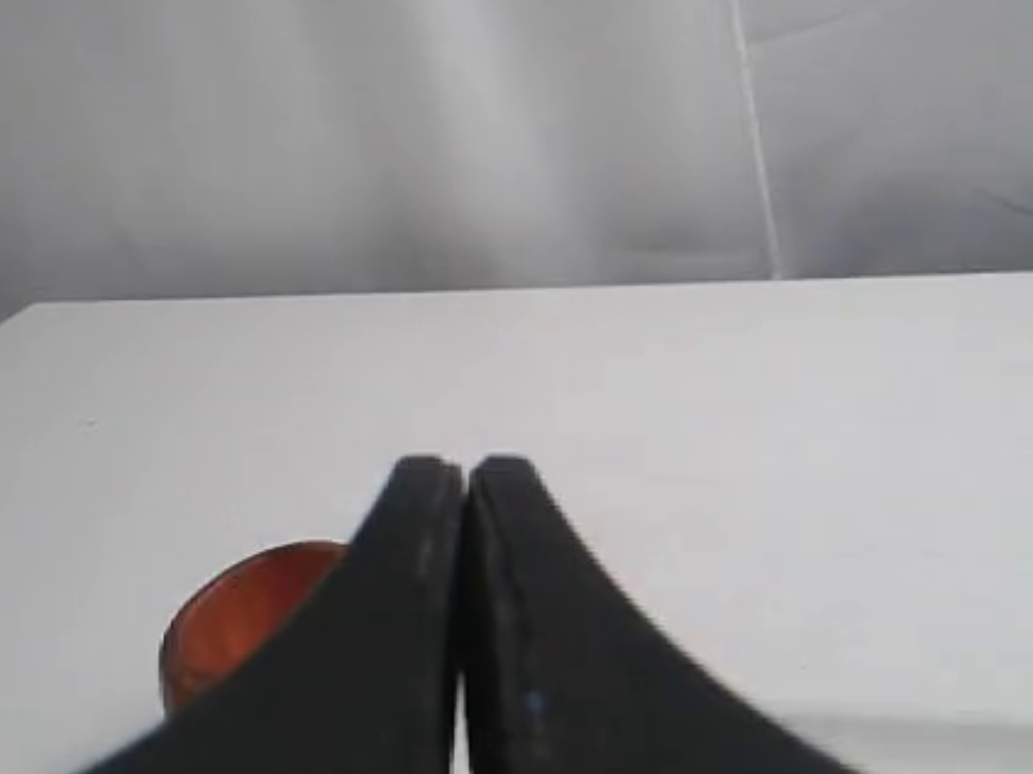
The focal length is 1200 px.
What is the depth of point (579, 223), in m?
0.96
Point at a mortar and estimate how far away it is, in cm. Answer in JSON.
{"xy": [235, 618], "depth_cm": 49.6}
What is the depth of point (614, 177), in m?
0.93
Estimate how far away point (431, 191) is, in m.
1.01
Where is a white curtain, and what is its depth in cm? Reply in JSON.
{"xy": [282, 3], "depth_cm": 99.0}
